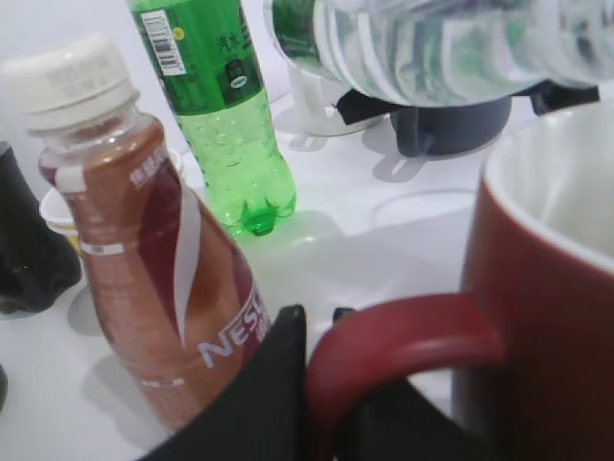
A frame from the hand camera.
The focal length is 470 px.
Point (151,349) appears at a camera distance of 15.1 centimeters.
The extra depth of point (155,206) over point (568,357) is 7.2 centimeters.
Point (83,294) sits 30.8 centimeters from the camera.
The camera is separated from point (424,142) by 32.7 centimeters.
